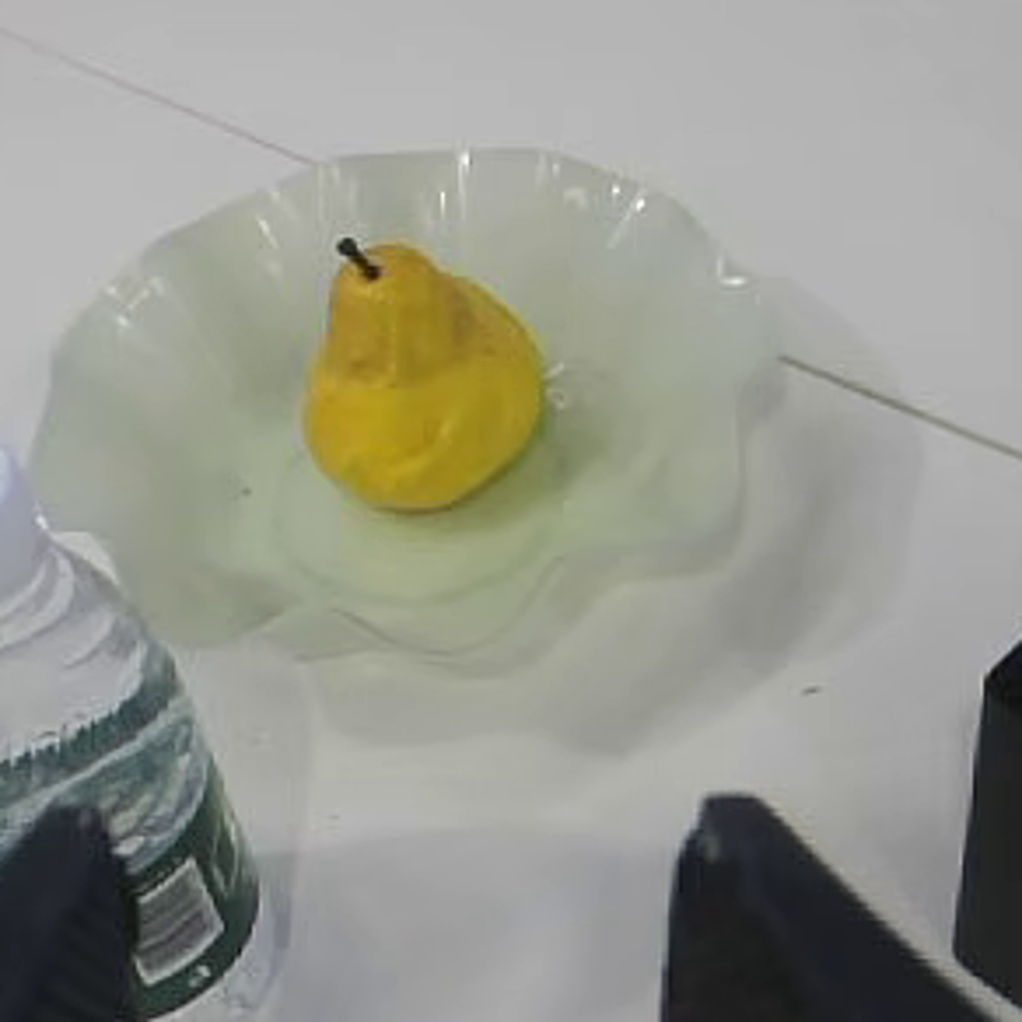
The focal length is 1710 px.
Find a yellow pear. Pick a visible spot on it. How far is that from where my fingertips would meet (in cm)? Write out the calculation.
Where the fingertips would meet: pixel (386, 849), depth ≈ 12.1 cm
Yellow pear: pixel (421, 407), depth ≈ 49.6 cm
Ahead = object depth - fingertip depth = 49.6 - 12.1 = 37.5 cm
Right of the fingertips ≈ 0.7 cm
Down from the fingertips ≈ -4.9 cm
Straight-line distance = sqrt(ahead^2 + right^2 + down^2) = sqrt(37.5^2 + 0.7^2 + (-4.9)^2) = 37.8 cm
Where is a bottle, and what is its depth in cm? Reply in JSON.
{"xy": [40, 698], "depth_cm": 33.3}
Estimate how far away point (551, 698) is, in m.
0.479
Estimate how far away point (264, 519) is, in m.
0.545
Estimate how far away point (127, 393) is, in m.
0.542
